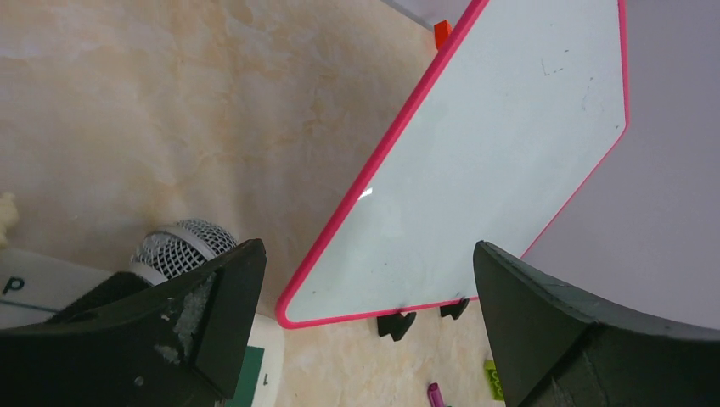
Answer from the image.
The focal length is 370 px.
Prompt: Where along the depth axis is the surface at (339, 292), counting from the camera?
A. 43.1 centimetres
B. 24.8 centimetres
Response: B.

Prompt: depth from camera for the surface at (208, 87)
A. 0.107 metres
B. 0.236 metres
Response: B.

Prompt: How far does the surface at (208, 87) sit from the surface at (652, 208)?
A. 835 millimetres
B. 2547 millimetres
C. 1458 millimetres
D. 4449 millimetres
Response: A.

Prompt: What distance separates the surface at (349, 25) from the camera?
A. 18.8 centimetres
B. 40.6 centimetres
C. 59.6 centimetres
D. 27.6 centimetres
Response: B.

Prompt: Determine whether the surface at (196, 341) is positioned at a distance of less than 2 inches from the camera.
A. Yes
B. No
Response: B.

